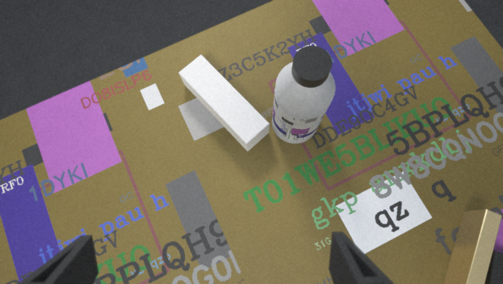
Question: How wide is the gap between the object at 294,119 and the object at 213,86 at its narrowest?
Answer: 0.7 centimeters.

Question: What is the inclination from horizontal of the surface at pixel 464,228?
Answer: 90°.

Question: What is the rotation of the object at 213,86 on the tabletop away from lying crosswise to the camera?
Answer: 48°.

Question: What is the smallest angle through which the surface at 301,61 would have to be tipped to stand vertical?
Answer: 90°.

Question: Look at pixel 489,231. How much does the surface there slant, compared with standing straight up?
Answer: 90°.

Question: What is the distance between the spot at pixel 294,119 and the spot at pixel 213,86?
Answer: 11.0 centimeters.

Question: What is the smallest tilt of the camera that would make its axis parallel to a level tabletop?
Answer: 75°.

